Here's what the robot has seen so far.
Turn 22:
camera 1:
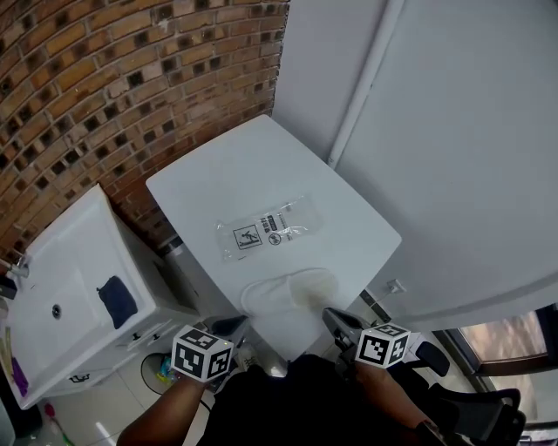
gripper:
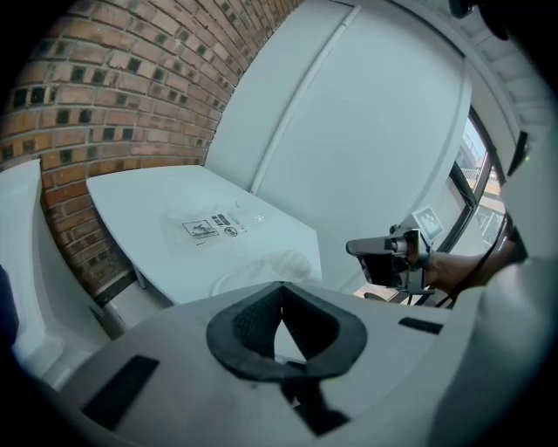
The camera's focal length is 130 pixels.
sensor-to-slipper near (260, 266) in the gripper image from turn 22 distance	31.8 centimeters.
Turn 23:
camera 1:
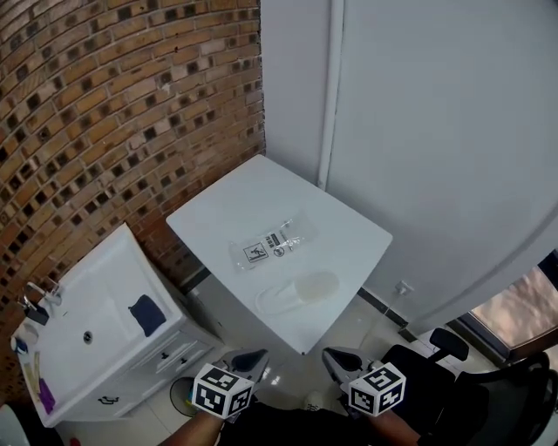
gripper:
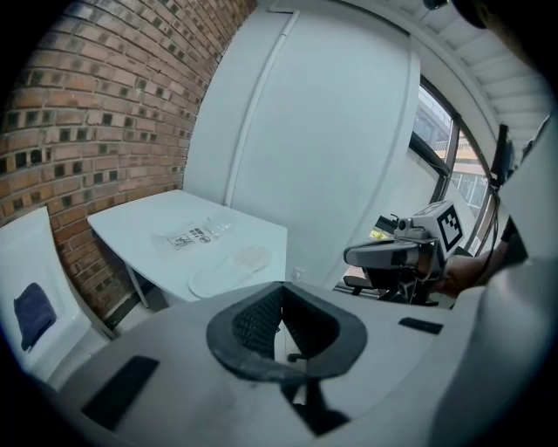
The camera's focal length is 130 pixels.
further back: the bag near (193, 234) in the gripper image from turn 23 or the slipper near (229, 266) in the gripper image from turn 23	The bag.
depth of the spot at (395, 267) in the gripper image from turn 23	13.3 centimeters.
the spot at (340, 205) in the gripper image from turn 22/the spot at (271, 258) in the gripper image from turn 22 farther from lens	The spot at (340, 205) in the gripper image from turn 22.
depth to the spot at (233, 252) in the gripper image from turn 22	31.6 centimeters.
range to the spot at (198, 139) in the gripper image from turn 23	72.6 centimeters.
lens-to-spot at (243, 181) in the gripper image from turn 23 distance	80.1 centimeters.
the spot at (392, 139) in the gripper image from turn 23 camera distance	59.4 centimeters.
